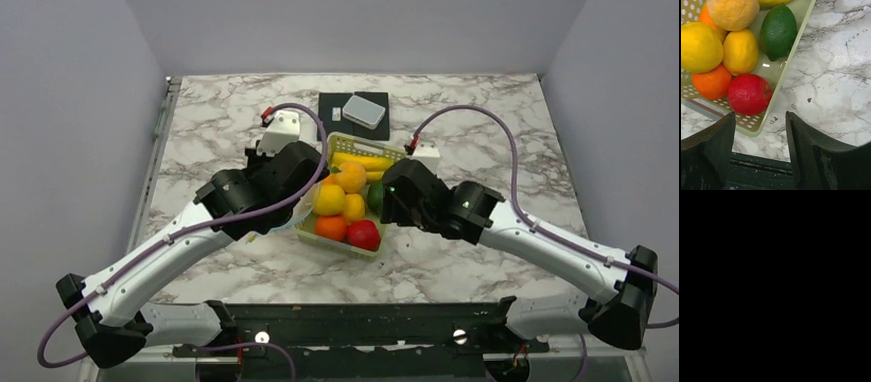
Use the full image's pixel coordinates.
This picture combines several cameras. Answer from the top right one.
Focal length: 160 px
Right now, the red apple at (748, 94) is 11 centimeters from the gripper tips.
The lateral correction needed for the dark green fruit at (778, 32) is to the right.
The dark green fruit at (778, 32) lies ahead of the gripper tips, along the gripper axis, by 15 centimeters.
